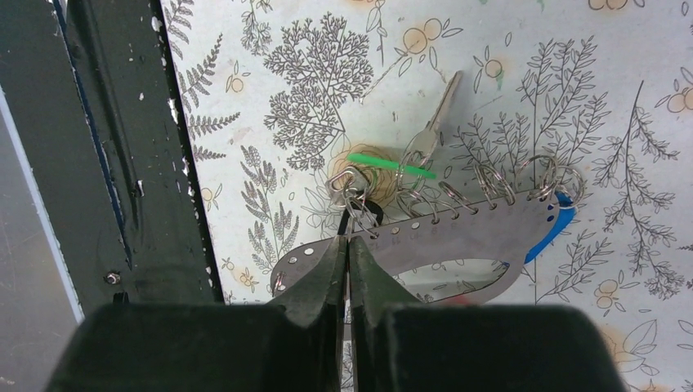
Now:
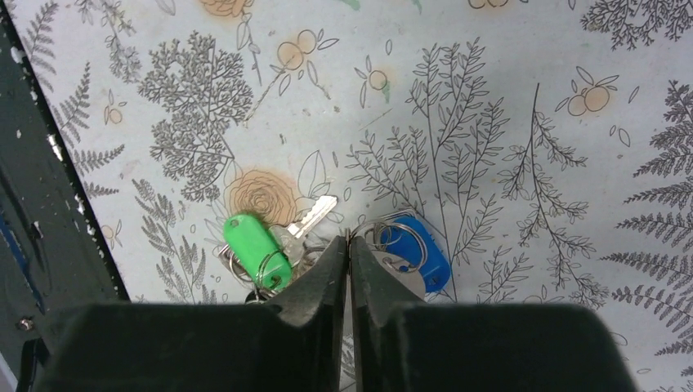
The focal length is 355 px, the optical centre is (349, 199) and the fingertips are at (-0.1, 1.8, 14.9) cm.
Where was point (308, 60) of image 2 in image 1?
[431, 46]
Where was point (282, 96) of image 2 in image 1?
[401, 77]
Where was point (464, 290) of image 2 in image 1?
[544, 270]
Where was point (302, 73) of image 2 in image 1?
[424, 57]
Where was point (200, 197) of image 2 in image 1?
[305, 166]
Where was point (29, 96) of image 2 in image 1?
[159, 62]
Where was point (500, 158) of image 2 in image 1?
[597, 147]
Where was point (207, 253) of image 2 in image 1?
[302, 221]
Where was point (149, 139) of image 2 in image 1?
[265, 108]
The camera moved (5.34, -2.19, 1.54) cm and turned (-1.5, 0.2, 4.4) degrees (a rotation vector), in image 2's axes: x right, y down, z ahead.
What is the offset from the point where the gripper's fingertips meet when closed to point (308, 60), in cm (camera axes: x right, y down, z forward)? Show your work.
In image 1: (431, 46)
Lens distortion: small
Without the rotation = (431, 46) rotated by (1.5, -0.2, -4.4) degrees = (418, 29)
Shift in x = 418 - 308 = 110 px
Pixels from centre = 418 - 349 = 69 px
Depth = (focal length * move right - pixels from centre * move ahead) / shift = (355 * 5.34 - 69 * 1.54) / 110 = (1895.7 - 106.26) / 110 = 1789.44 / 110 = 16.3 cm
Right of the camera = (x - centre x) * depth / focal length = (308 - 349) * 16.3 / 355 = -1.9 cm
Down from the camera = (y - centre y) * depth / focal length = (60 - 199) * 16.3 / 355 = -6.4 cm
Offset = (right, down, depth) - fingertips = (-1.9, -6.4, 16.3) - (-0.1, 1.8, 14.9) = (-1.8, -8.2, 1.4) cm
Between the fingers? no
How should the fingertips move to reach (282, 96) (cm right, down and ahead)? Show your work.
In image 1: (401, 77)
Lens distortion: small
Without the rotation = (401, 77) rotated by (1.5, -0.2, -4.4) degrees = (390, 63)
Shift in x = 390 - 282 = 108 px
Pixels from centre = 390 - 349 = 41 px
Depth = (focal length * move right - pixels from centre * move ahead) / shift = (355 * 5.34 - 41 * 1.54) / 108 = (1895.7 - 63.14) / 108 = 1832.56 / 108 = 17.0 cm
Right of the camera = (x - centre x) * depth / focal length = (282 - 349) * 17.0 / 355 = -3.2 cm
Down from the camera = (y - centre y) * depth / focal length = (96 - 199) * 17.0 / 355 = -4.9 cm
Offset = (right, down, depth) - fingertips = (-3.2, -4.9, 17.0) - (-0.1, 1.8, 14.9) = (-3.1, -6.7, 2.1) cm
Between the fingers? no
